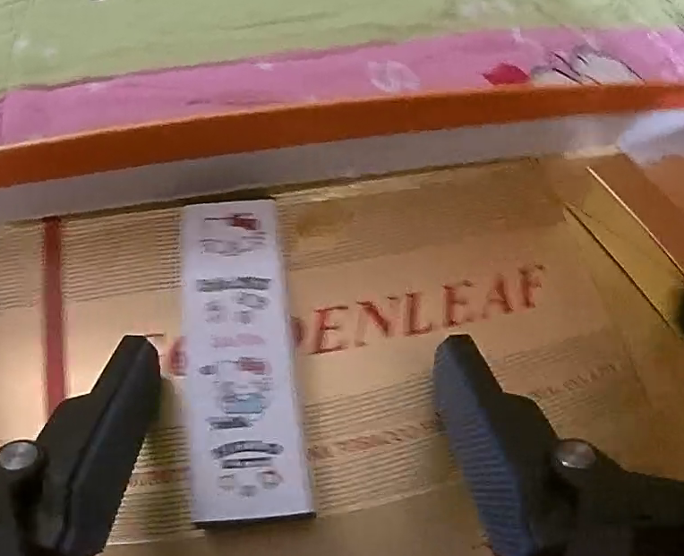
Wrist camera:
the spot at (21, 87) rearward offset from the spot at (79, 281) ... 26 millimetres.
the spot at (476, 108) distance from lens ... 139 millimetres.
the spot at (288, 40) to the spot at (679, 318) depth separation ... 58 millimetres.
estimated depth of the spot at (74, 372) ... 122 millimetres.
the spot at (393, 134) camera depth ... 140 millimetres.
